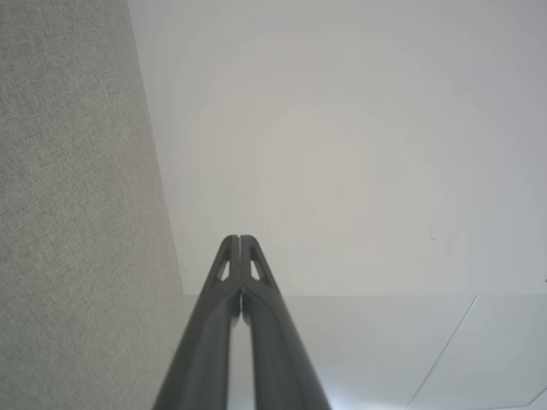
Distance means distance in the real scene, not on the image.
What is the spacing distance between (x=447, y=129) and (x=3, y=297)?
64.4cm

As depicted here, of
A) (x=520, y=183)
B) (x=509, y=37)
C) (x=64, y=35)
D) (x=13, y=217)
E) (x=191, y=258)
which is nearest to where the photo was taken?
(x=13, y=217)

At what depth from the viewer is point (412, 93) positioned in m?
0.505

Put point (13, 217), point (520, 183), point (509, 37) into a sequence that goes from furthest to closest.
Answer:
point (520, 183)
point (509, 37)
point (13, 217)

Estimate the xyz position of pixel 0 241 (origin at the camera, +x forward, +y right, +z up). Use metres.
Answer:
(0.132, -0.145, -0.020)

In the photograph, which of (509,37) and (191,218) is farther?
(191,218)

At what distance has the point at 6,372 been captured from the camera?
0.139 meters

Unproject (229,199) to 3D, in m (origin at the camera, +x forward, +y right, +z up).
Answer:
(0.641, -0.101, 0.015)

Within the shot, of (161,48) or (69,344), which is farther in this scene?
(161,48)

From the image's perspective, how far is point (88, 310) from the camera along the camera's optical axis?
0.690 ft

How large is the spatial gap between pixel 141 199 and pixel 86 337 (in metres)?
0.154

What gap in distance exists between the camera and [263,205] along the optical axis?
25.50 inches

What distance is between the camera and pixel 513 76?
481 mm

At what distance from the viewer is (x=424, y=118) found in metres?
0.529

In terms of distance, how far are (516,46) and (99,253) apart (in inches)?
25.56

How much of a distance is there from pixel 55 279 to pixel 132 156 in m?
0.158

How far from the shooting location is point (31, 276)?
153mm

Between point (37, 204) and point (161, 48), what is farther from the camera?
point (161, 48)

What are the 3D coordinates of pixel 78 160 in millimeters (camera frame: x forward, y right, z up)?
(195, -147, 34)

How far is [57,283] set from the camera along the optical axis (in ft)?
0.573

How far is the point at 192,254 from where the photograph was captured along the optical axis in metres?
0.751

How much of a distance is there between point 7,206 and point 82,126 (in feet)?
0.293

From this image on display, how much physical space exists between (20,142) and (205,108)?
16.33 inches
